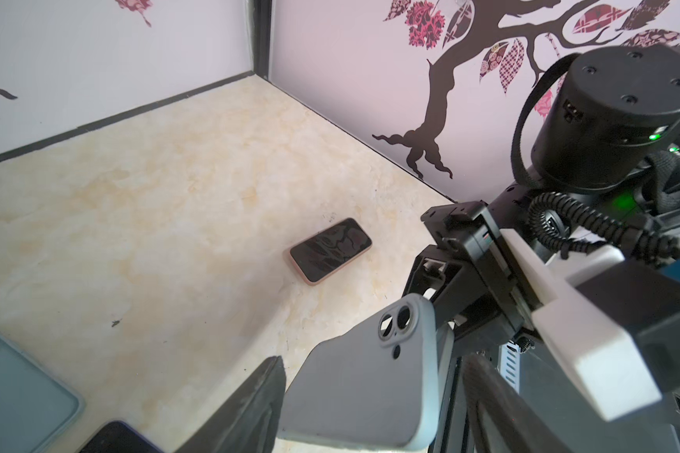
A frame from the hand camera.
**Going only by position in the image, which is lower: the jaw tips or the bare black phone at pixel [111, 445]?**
In the image, the bare black phone at pixel [111, 445] appears lower than the jaw tips.

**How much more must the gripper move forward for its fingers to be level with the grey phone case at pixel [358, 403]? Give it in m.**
The axial distance from the jaws to the grey phone case at pixel [358, 403] is 0.029 meters.

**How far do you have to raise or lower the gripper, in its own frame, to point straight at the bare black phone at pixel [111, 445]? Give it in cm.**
In the gripper's own frame, the vertical correction needed to align with the bare black phone at pixel [111, 445] is 20.4 centimeters down.

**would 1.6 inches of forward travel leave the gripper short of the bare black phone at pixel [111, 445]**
yes

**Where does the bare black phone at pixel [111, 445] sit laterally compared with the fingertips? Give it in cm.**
To be in line with the bare black phone at pixel [111, 445], the fingertips should slide 24.8 centimeters left.

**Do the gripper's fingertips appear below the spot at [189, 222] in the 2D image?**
Yes.

